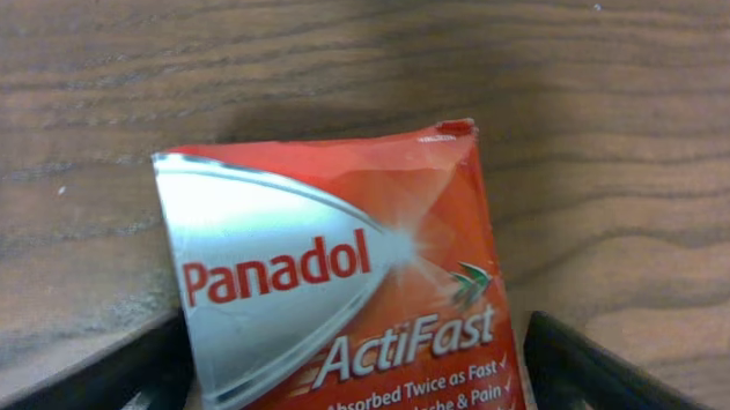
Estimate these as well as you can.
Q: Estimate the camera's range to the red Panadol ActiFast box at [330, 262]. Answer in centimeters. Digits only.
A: 7.2
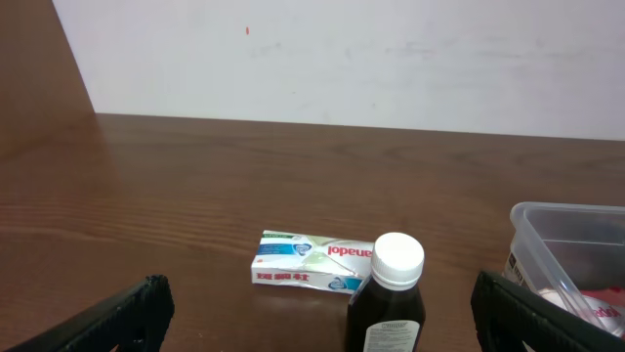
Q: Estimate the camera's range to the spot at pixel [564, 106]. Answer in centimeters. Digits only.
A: 55.0
